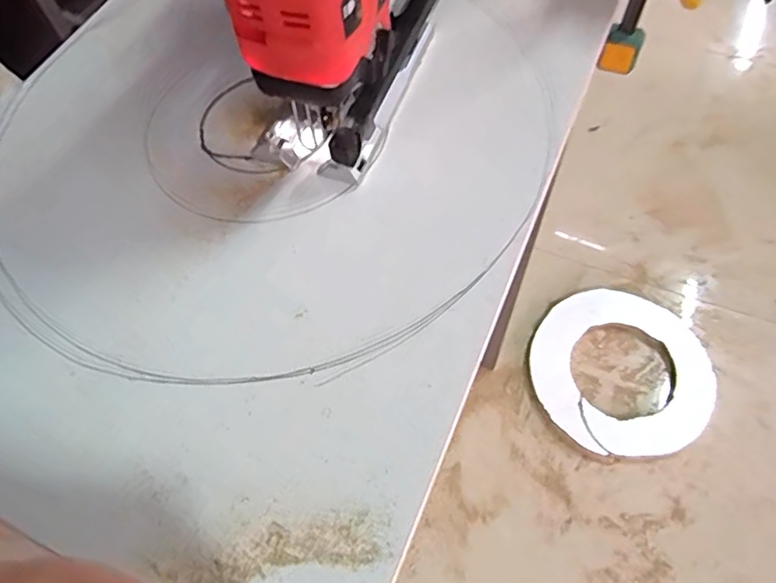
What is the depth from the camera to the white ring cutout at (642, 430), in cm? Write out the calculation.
Opposite edges: (529, 374), (716, 374)
Actual size across the view ≈ 37.8 cm
Apparent size = 716 - 529 = 187 px
Focal length ≈ 550 px
Depth = focal length × actual size / apparent size = 550 × 37.8 / 187 = 111.2 cm
